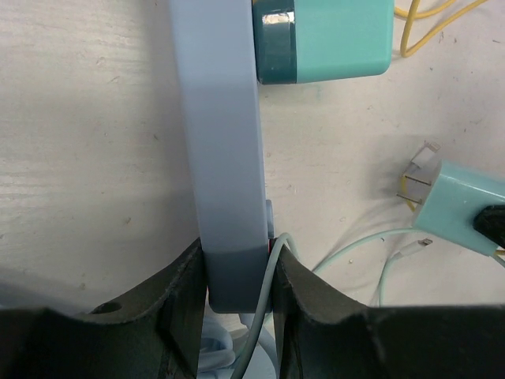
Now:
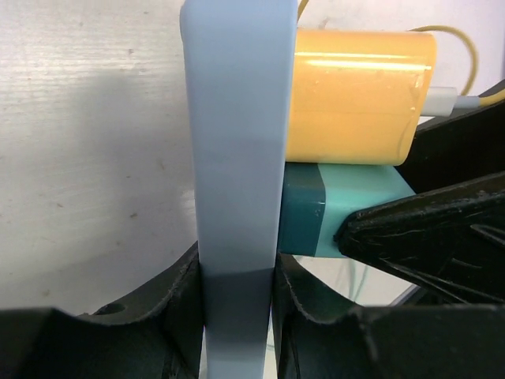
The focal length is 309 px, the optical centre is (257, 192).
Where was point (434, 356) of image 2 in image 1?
on the gripper
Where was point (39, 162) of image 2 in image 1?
[146, 90]
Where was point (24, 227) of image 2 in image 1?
[121, 151]
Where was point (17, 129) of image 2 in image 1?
[135, 52]
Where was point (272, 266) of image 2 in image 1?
on the gripper
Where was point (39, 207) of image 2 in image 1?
[137, 134]
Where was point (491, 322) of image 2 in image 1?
on the gripper
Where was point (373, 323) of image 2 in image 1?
on the gripper
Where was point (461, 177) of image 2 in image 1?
out of view
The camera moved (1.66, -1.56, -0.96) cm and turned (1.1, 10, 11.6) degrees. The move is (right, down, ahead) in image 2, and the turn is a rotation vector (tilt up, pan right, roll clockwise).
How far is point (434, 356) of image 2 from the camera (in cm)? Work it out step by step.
In image 1: it moves with the camera, so can't triangulate
Depth by eye ≈ 3.1 cm
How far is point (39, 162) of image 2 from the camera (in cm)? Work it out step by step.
In image 1: (146, 90)
Lens distortion: small
With the camera's turn undone = (146, 90) rotated by (-1.1, -10, -11.6) degrees = (62, 120)
Disparity in y = 120 − 162 = -42 px
Pixels from centre = 120 − 192 = -72 px
Depth = (focal length × move down − pixels from centre × move ahead) / disparity = (309 × (-1.56) − (-72) × (-0.96)) / (-42) = (-482.04 − 69.12) / (-42) = -551.16 / (-42) = 13.1 cm
